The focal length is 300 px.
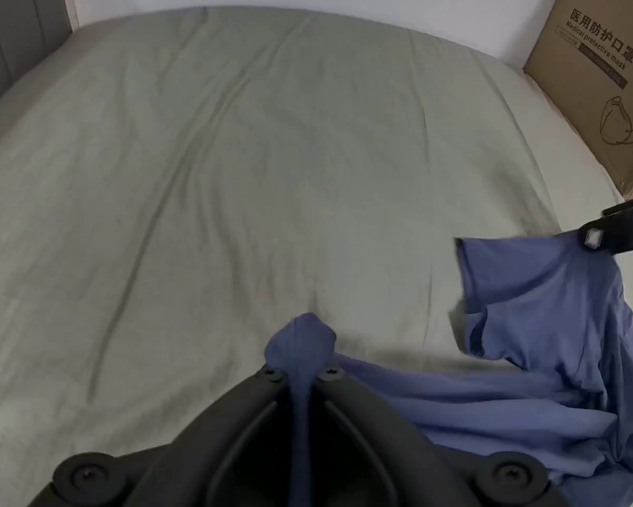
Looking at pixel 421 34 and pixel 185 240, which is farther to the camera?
pixel 421 34

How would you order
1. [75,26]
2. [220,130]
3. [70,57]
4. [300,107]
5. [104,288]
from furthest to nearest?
[75,26] → [70,57] → [300,107] → [220,130] → [104,288]

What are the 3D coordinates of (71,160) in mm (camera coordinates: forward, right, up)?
(272, -299, 110)

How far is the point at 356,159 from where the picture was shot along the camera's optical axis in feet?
1.084

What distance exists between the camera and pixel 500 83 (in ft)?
1.950

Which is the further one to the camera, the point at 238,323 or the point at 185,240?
the point at 185,240

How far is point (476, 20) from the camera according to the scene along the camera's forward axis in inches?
25.62

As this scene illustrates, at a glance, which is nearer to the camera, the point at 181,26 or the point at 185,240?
the point at 185,240

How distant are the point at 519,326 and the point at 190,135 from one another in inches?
16.04

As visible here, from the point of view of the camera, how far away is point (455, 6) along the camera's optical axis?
0.621 m

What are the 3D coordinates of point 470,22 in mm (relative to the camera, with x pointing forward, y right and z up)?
(660, 491, 694)

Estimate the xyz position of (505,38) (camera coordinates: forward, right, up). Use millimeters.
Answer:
(686, 637, 688)

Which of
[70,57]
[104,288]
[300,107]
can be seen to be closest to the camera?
[104,288]

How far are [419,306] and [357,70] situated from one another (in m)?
0.417

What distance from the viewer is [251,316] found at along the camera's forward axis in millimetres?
224

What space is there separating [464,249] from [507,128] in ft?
1.134

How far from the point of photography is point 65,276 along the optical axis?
207 mm

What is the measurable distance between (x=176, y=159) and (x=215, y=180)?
57 millimetres

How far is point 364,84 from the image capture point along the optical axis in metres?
0.433

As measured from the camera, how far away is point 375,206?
29.8 cm

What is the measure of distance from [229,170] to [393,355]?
236mm

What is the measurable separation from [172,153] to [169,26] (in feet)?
1.617

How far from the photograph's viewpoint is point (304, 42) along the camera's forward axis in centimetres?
49.7
